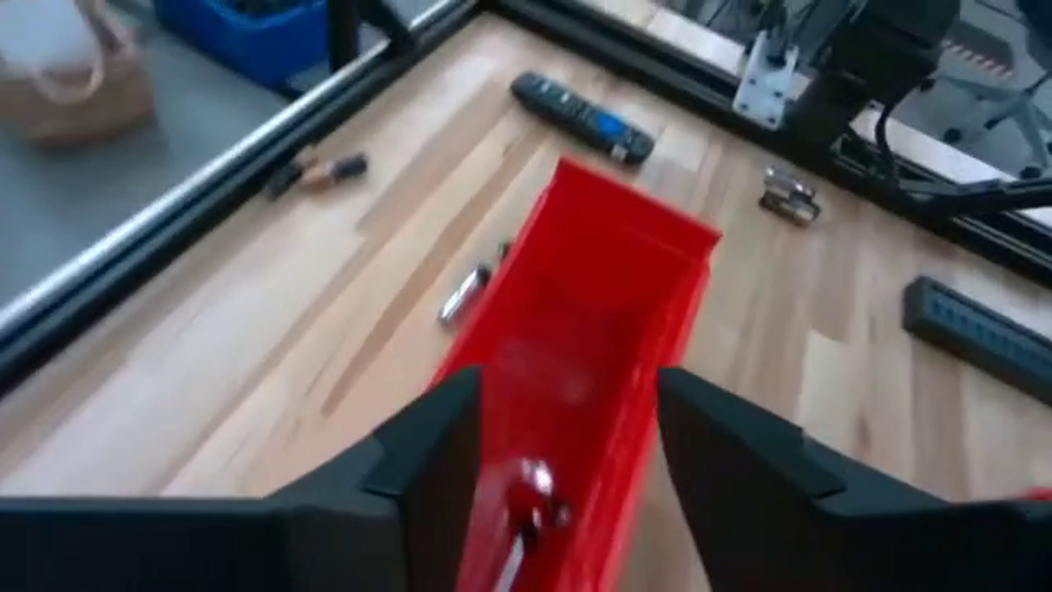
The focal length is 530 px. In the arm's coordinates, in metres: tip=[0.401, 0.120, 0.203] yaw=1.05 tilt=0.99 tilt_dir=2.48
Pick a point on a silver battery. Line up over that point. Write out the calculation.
Silver battery: pixel (451, 313)
Going straight down, the gripper lands at: (468, 567)
Offset right in the image ≈ -0.023 m
Offset up in the image ≈ 0.146 m
Image right, in the arm's axes = (cos(yaw), sin(yaw)) = (cos(1.05), sin(1.05)) = (0.498, 0.867)
Image up, in the arm's axes = (-sin(yaw), cos(yaw)) = (-0.867, 0.498)
Move = offset right × image right + offset up × image up = -0.023 × (0.498, 0.867) + 0.146 × (-0.867, 0.498) = (-0.138, 0.053) m
Target = tip + move = (0.401, 0.120) + (-0.138, 0.053) = (0.263, 0.173) m
Distance to move = √((-0.138)² + 0.053²) = 0.148 m
Lined up before moving (within 0.02 m)? 0.148 ≥ 0.02, so no
